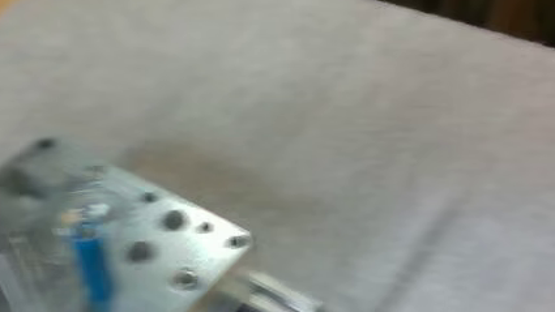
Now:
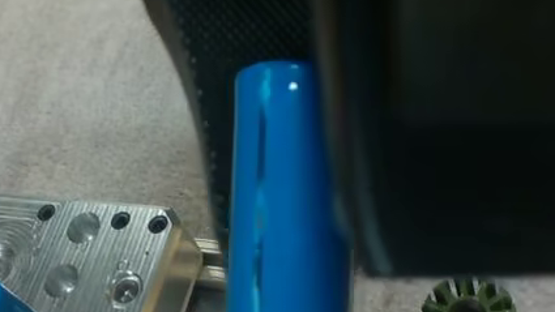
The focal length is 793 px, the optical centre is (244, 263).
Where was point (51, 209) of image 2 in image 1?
[153, 197]
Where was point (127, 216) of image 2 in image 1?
[212, 226]
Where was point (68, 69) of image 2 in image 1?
[204, 102]
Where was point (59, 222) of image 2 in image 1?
[156, 209]
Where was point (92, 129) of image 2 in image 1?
[203, 155]
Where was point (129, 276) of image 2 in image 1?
[194, 272]
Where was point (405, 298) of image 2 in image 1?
out of view
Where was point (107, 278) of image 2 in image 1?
[175, 266]
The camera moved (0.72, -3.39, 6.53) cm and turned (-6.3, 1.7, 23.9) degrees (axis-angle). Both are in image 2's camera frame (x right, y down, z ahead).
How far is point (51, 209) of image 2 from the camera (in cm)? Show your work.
Match in image 1: (153, 197)
Lens distortion: small
Without the rotation = (153, 197) rotated by (6.3, -1.7, -23.9) degrees = (91, 159)
Parallax in y = 159 - 209 = -50 px
Pixels from centre = 159 - 263 = -104 px
Depth = (focal length * move down - pixels from centre * move ahead) / parallax = (793 * (-3.39) - (-104) * 6.53) / (-50) = (-2688.27 - (-679.12)) / (-50) = -2009.15 / (-50) = 40.2 cm
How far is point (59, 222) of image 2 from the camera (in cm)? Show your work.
Match in image 1: (156, 209)
Lens distortion: small
Without the rotation = (156, 209) rotated by (6.3, -1.7, -23.9) degrees = (99, 169)
Parallax in y = 169 - 222 = -53 px
Pixels from centre = 169 - 263 = -94 px
Depth = (focal length * move down - pixels from centre * move ahead) / parallax = (793 * (-3.39) - (-94) * 6.53) / (-53) = (-2688.27 - (-613.82)) / (-53) = -2074.45 / (-53) = 39.1 cm
